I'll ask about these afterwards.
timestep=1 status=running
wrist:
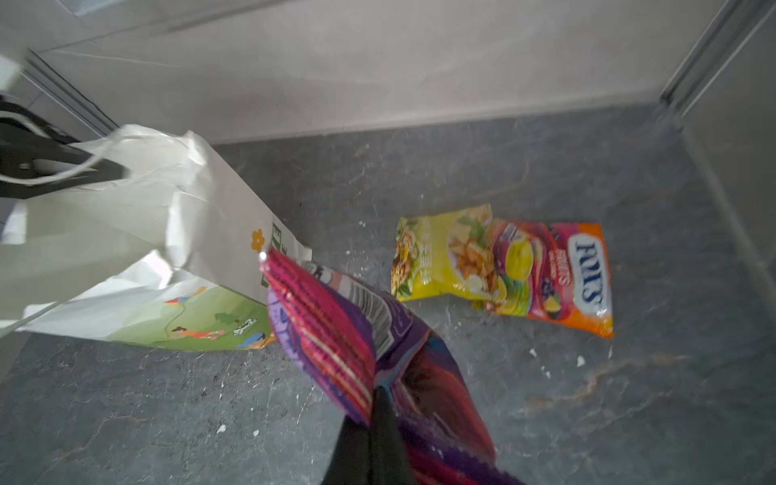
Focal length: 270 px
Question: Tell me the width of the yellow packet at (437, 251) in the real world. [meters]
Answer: 0.130 meters.

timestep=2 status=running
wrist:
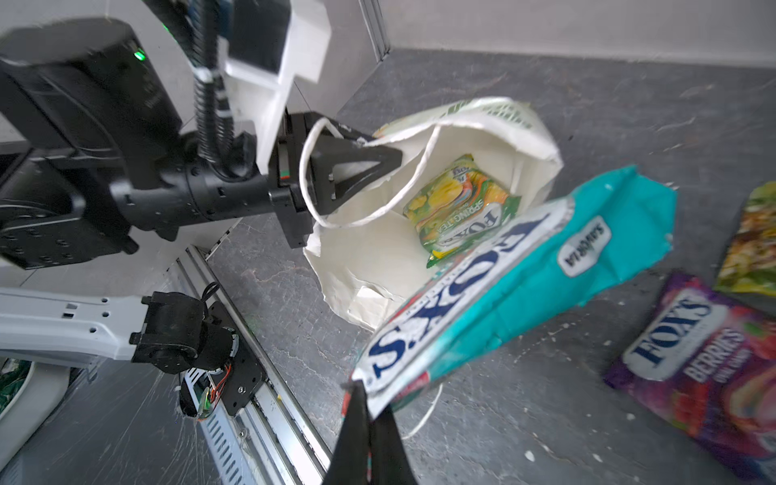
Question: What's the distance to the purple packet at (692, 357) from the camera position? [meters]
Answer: 0.233 meters.

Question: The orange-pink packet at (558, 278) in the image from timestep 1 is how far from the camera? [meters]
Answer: 0.314 meters.

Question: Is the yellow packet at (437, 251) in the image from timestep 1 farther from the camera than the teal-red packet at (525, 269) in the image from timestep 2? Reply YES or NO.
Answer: YES.

